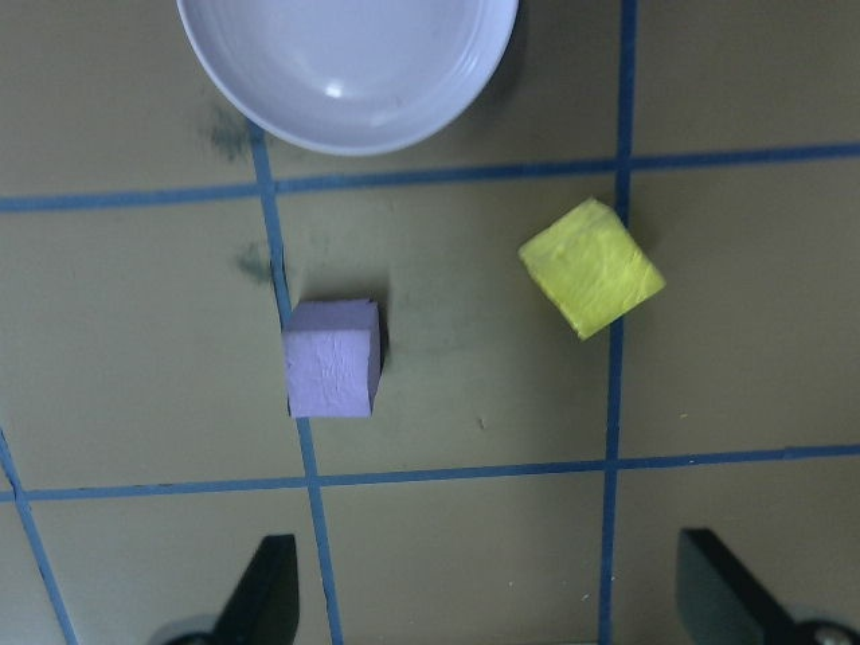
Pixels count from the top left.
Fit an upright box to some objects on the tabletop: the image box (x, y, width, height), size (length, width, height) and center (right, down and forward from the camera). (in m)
1. yellow cube: [519, 199, 146, 141], [0.064, 0.061, 0.060], [0.101, -0.039, 0.405] m
2. purple cube: [282, 300, 98, 118], [0.062, 0.059, 0.060], [-0.062, 0.021, 0.428] m

